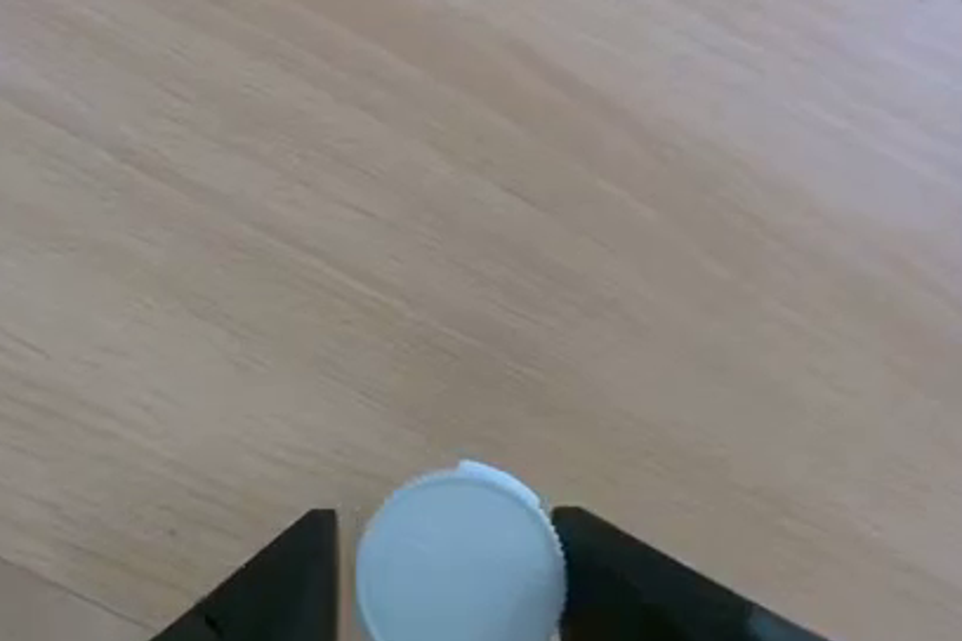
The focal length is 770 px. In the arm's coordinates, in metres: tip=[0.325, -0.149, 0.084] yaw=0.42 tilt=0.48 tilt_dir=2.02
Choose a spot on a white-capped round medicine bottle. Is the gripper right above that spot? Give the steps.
White-capped round medicine bottle: at (456, 578)
Going straight down, the gripper lands at: (462, 544)
Error right in the picture ≈ -0.002 m
Error up in the picture ≈ -0.004 m
Picture right, in the arm's axes = (cos(yaw), sin(yaw)) = (cos(0.42), sin(0.42)) = (0.913, 0.408)
Picture up, in the arm's axes = (-sin(yaw), cos(yaw)) = (-0.408, 0.913)
Move = error right × picture right + error up × picture up = -0.002 × (0.913, 0.408) + (-0.004) × (-0.408, 0.913) = (0.000, -0.004) m
New position = tip + move = (0.325, -0.149) + (0.000, -0.004) = (0.325, -0.153) m
Length of the move = √(0.000² + (-0.004)²) = 0.004 m
Lined up (within 0.02 m)? 0.004 < 0.02, so yes
